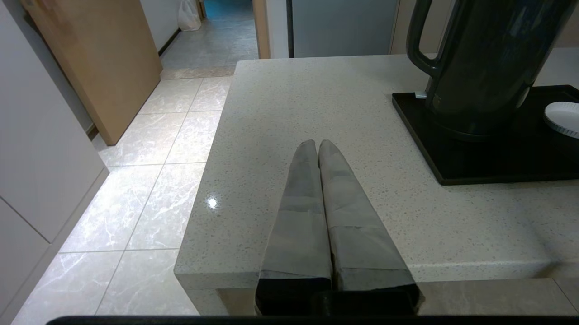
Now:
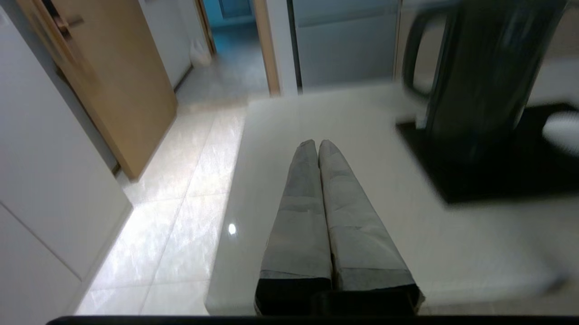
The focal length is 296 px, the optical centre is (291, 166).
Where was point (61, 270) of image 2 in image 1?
[27, 231]
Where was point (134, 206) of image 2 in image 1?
[110, 170]
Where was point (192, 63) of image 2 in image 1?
[179, 26]
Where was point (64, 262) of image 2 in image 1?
[30, 224]
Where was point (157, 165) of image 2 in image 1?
[136, 130]
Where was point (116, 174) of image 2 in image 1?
[91, 136]
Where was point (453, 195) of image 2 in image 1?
[450, 176]
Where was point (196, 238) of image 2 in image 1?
[174, 207]
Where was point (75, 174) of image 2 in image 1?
[45, 132]
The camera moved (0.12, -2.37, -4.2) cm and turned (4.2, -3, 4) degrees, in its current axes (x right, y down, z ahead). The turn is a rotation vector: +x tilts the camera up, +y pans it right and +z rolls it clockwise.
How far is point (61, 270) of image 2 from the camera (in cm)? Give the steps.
In image 1: (27, 231)
Lens distortion: small
Without the rotation = (27, 231) rotated by (-4.2, 3, -4) degrees = (54, 268)
Parallax in x = 54 − 61 = -7 px, too small to triangulate
Estimated depth ≈ 140.7 cm
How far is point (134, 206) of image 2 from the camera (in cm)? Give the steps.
In image 1: (110, 170)
Lens distortion: small
Without the rotation = (110, 170) rotated by (-4.2, 3, -4) degrees = (131, 203)
Parallax in x = 131 − 134 = -3 px, too small to triangulate
Estimated depth ≈ 198.3 cm
